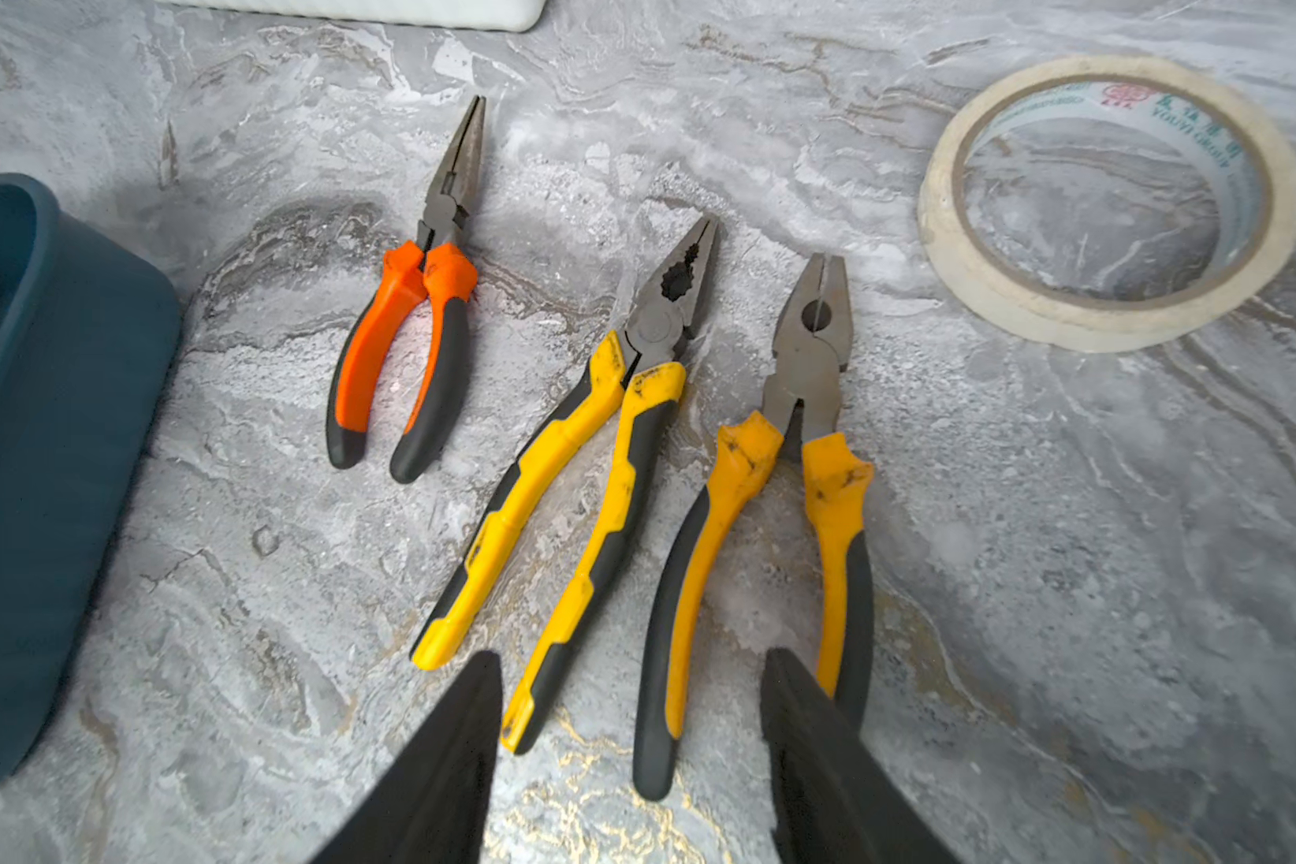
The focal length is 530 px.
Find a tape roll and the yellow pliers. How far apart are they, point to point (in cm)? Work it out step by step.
Tape roll: pixel (1145, 93), depth ≈ 18.1 cm
Yellow pliers: pixel (636, 376), depth ≈ 18.5 cm
Offset across the image ≈ 19.6 cm
Depth offset = 18.5 - 18.1 = 0.4 cm
Distance = √(offset across the image² + depth offset²) = √(19.6² + 0.4²) = 19.6 cm
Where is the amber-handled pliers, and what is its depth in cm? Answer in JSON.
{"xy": [426, 270], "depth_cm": 21.3}
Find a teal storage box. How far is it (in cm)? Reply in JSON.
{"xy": [26, 297], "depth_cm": 19.3}
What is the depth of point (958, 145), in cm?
18.5
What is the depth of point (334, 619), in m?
0.199
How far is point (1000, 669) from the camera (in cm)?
14.9
